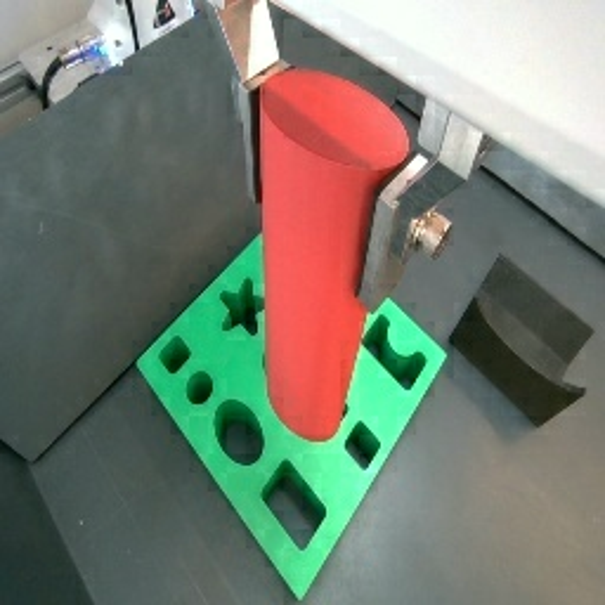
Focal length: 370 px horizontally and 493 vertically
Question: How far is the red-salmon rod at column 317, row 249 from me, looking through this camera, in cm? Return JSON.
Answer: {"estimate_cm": 13.7}

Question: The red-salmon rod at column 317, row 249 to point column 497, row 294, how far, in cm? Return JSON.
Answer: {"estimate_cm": 41.3}

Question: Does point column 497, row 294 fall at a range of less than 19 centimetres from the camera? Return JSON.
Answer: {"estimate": false}

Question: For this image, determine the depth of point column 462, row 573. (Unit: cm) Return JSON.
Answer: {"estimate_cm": 35.0}

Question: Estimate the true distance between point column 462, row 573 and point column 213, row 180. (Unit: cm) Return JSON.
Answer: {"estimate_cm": 41.7}

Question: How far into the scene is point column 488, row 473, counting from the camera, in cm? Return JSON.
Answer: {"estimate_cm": 38.8}

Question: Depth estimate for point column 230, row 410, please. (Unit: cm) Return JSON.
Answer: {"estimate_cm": 37.7}

